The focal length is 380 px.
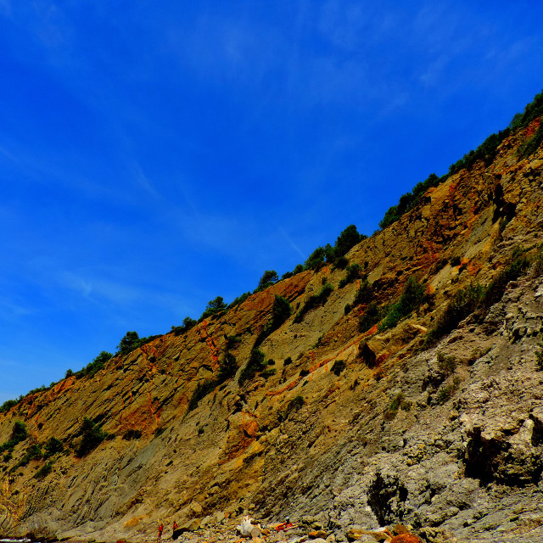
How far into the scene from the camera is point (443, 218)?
29.8 m

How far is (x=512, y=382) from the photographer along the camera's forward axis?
9.08 metres

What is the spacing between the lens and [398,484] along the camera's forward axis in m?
9.39

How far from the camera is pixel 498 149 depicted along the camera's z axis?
28672mm

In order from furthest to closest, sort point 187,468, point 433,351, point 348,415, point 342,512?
point 187,468, point 348,415, point 433,351, point 342,512

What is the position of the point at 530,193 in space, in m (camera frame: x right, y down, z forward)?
(11.99, -3.59, 17.69)

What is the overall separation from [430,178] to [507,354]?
31.0 meters

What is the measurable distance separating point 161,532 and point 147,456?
1356 cm

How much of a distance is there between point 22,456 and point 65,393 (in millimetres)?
9690

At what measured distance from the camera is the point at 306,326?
34188 millimetres

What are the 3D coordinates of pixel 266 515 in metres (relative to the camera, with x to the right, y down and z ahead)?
(-0.20, 10.30, 16.16)

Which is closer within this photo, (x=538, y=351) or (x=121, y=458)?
(x=538, y=351)

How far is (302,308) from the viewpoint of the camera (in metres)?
36.5

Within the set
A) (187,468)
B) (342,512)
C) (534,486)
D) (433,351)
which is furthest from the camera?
(187,468)

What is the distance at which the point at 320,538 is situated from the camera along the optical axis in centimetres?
948

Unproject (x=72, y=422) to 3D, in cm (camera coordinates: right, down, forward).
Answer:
(-2406, 1821, 4625)

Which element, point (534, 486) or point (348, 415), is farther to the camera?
point (348, 415)

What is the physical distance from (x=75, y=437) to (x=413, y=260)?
40.8 meters

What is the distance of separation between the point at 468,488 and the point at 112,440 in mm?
40109

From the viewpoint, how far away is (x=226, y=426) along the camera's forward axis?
2786 centimetres

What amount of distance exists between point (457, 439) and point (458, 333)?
5.24 meters

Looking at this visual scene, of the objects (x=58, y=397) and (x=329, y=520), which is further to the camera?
(x=58, y=397)

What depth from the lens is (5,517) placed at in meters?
38.6
